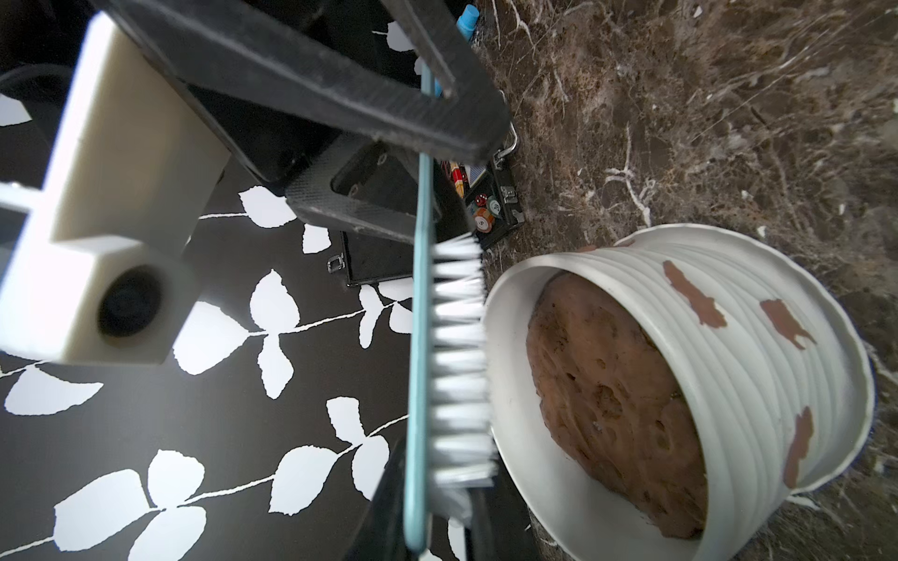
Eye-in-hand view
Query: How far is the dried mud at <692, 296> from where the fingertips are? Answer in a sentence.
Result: From the end effector fingertips to the dried mud at <692, 296> it is 0.164 meters.
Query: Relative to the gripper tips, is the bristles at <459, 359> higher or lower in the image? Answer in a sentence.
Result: In the image, the bristles at <459, 359> appears higher than the gripper tips.
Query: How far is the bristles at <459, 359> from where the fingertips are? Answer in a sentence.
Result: From the end effector fingertips to the bristles at <459, 359> it is 0.036 meters.
